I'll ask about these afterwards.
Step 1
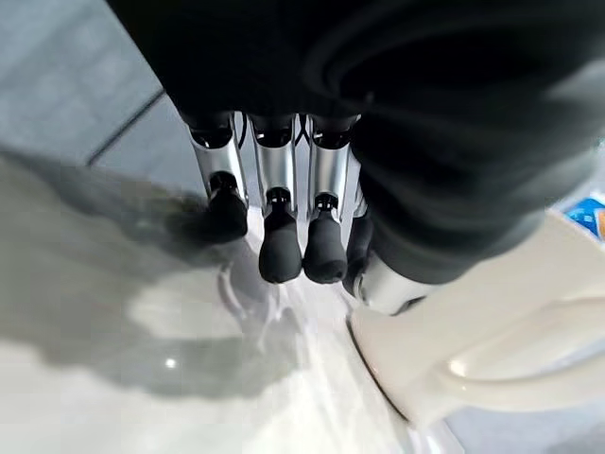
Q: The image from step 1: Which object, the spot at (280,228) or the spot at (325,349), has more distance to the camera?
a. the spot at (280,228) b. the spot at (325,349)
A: b. the spot at (325,349)
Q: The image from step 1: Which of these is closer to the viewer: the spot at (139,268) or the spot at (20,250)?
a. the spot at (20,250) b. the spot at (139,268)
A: a. the spot at (20,250)
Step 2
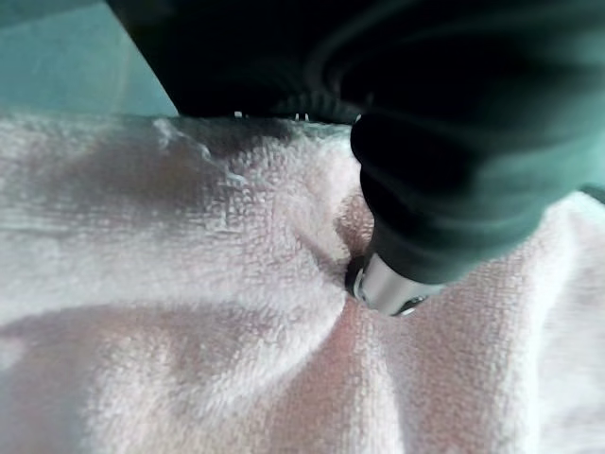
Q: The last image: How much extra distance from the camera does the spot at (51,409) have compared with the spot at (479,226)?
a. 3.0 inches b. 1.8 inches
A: b. 1.8 inches
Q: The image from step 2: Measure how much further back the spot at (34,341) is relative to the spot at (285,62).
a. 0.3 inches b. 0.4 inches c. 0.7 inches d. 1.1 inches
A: d. 1.1 inches
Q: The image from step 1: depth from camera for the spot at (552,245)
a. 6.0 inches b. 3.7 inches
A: a. 6.0 inches
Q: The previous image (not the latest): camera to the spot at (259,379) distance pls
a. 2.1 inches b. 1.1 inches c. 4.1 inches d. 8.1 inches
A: c. 4.1 inches
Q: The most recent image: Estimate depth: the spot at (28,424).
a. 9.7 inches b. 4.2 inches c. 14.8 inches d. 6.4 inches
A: b. 4.2 inches
